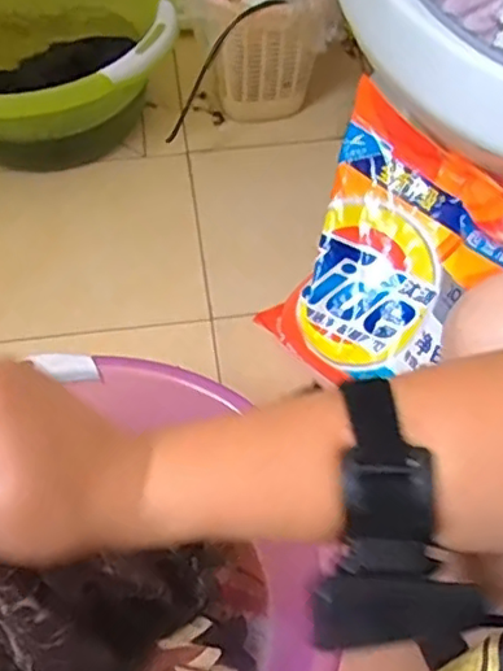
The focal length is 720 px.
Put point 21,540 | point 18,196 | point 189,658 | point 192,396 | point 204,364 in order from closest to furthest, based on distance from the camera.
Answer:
point 21,540 < point 189,658 < point 192,396 < point 204,364 < point 18,196

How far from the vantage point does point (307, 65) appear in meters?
1.054

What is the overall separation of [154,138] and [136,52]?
0.630 feet

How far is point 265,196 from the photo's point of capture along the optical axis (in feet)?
3.342

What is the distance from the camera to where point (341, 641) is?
0.950ft

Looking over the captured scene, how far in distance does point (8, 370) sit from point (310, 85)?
95.5 cm

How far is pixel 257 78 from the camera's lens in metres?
1.052

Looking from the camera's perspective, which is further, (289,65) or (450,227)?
(289,65)

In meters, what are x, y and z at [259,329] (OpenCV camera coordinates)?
(0.010, -0.008, 0.893)

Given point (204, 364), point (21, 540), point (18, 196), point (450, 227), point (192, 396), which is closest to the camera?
point (21, 540)

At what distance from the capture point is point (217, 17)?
0.968 m

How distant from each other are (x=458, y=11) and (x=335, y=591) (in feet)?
1.525

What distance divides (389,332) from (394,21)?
0.300m

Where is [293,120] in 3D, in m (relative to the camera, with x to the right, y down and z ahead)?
(0.063, -0.325, 1.098)

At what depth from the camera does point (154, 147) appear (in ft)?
3.624

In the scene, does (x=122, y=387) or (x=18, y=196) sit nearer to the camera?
(x=122, y=387)

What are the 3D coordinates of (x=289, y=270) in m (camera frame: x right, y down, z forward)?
(0.049, -0.084, 0.940)

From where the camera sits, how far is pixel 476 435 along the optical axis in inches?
10.93

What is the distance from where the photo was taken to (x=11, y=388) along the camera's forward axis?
272mm

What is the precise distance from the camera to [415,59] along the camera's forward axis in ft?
1.966

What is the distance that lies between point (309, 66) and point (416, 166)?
0.381m

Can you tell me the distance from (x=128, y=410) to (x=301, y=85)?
0.658 meters

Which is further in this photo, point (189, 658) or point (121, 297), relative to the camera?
point (121, 297)
